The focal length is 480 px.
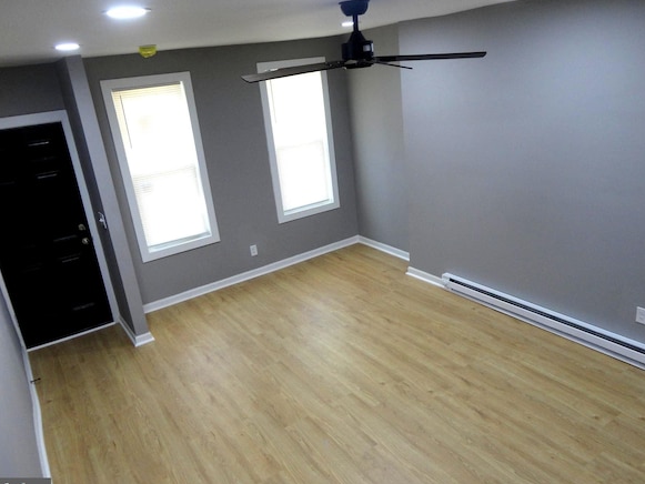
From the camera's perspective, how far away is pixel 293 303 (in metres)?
4.77

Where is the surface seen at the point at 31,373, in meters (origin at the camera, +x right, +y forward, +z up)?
(-2.44, 4.02, -1.10)

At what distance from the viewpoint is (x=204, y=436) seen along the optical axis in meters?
3.11

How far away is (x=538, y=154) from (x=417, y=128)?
125 centimetres

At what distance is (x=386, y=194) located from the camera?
5.43m

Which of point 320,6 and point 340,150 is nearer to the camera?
point 320,6

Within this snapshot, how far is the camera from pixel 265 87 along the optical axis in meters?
5.06

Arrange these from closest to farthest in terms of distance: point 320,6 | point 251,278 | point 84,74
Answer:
point 320,6
point 84,74
point 251,278

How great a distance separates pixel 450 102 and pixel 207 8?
2662mm

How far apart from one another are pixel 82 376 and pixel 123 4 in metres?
3.20

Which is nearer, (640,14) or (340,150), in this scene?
(640,14)

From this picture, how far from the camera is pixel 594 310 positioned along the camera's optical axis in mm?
3520

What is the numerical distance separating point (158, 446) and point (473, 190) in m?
3.13

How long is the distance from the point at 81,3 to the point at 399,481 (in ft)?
8.61

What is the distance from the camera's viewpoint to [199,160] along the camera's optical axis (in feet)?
15.9

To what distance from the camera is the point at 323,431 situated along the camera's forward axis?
3035 millimetres

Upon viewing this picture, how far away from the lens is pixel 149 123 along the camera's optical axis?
15.1ft

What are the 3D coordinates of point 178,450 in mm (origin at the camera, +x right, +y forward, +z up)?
(-905, 3015, -1304)

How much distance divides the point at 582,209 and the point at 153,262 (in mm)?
3842

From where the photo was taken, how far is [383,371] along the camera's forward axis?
356 centimetres

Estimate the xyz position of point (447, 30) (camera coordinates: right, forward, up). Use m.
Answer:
(1.02, 3.92, 1.73)

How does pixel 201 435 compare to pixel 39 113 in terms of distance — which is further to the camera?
pixel 39 113

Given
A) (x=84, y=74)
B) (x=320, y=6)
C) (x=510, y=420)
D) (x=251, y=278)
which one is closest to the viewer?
(x=320, y=6)
